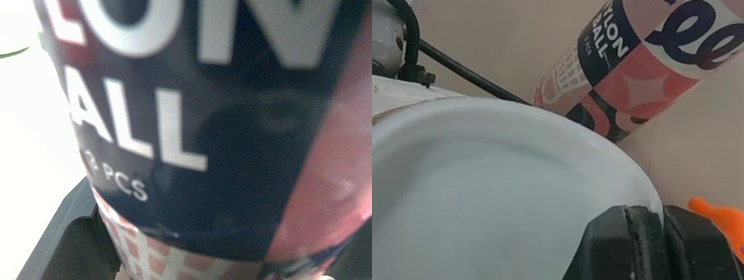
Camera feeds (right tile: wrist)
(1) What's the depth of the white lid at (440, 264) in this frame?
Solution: 3.6in
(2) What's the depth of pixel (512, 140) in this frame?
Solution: 4.0in
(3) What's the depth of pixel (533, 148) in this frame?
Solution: 4.1in
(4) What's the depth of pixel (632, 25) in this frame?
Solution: 9.8in
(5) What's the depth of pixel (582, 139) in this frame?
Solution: 4.0in
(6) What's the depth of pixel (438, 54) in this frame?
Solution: 10.3in
